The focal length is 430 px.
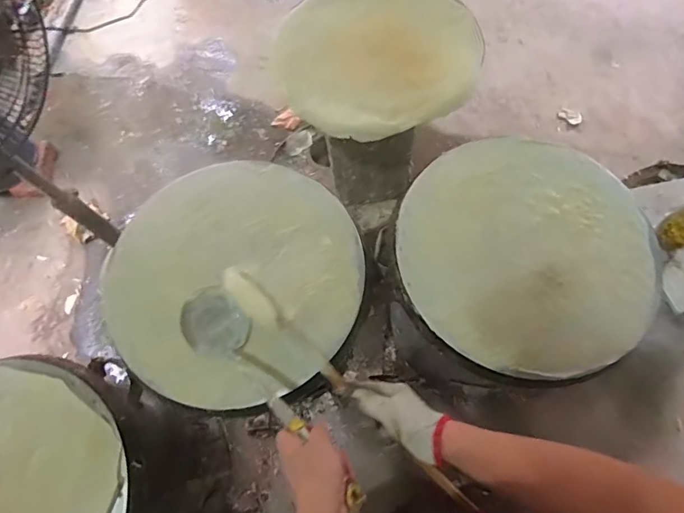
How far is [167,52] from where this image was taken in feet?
6.644

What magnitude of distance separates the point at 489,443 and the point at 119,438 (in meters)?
0.485

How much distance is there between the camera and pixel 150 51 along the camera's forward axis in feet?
6.605

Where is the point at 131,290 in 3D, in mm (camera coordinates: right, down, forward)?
(-312, 50, 643)

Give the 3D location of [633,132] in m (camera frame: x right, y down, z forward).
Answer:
(1.156, -0.493, 1.723)

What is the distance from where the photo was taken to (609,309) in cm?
61.8

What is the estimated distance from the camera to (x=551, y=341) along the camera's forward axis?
0.619 m

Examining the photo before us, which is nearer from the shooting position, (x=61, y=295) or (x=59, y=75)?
(x=61, y=295)

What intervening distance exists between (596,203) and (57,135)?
6.424 ft

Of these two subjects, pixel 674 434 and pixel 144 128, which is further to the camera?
pixel 144 128

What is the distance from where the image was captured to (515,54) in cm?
190.5

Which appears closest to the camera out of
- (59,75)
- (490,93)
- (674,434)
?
(674,434)

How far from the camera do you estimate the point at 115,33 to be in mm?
2048

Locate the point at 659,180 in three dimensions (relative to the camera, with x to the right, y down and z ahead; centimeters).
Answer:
(78.7, -19.0, 107.8)

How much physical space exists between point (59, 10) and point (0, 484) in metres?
2.383

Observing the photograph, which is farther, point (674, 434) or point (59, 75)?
point (59, 75)

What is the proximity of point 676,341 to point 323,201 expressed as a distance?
1336 millimetres

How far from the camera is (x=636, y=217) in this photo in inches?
26.58

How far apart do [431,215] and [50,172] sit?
5.392 ft

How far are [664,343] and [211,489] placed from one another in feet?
4.614

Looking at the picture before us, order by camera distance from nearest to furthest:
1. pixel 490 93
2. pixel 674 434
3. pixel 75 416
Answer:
pixel 75 416 < pixel 674 434 < pixel 490 93

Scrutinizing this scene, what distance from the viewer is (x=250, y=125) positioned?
1.808 meters

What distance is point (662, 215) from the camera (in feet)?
3.278
